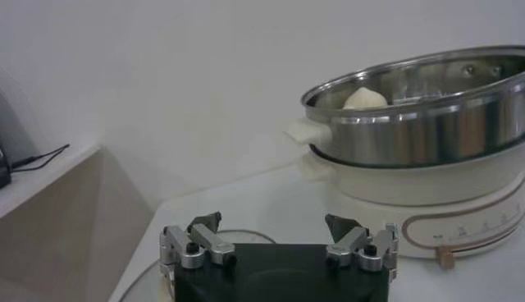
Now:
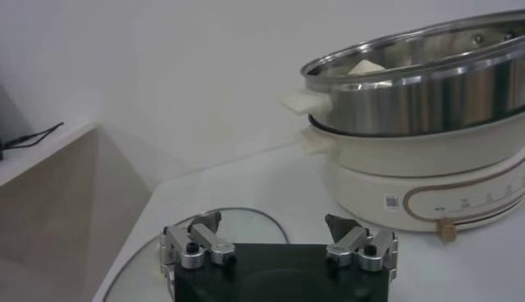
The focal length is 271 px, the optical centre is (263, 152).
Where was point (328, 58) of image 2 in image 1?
[327, 85]
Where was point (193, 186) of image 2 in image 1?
[195, 207]
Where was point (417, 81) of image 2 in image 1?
[413, 117]
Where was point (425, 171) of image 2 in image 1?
[423, 200]
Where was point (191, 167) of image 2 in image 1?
[193, 186]
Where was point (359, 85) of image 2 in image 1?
[358, 119]
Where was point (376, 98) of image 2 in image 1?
[374, 131]
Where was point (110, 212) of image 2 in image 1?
[111, 232]
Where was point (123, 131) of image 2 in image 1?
[126, 152]
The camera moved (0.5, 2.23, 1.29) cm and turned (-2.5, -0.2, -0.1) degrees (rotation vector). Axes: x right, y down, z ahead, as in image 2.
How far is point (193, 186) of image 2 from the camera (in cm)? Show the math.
Same point in image 1: (195, 207)
Lens distortion: small
Without the rotation = (195, 207) rotated by (2.5, 0.2, 0.1) degrees = (196, 195)
Shift in y = 195 − 186 = 9 px, too small to triangulate
Depth by eye ≈ 65.6 cm
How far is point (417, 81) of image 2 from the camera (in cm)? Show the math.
Same point in image 1: (413, 117)
Lens distortion: small
Without the rotation = (413, 117) rotated by (2.5, 0.2, 0.1) degrees = (415, 105)
Shift in y = 105 − 81 = 24 px
Pixels from centre = 105 − 152 = -47 px
Depth = (focal length × move down − pixels from centre × move ahead) ÷ shift = (271 × 2.23 − (-47) × 1.29) ÷ 24 = (604.33 − (-60.63)) ÷ 24 = 664.96 ÷ 24 = 27.7 cm
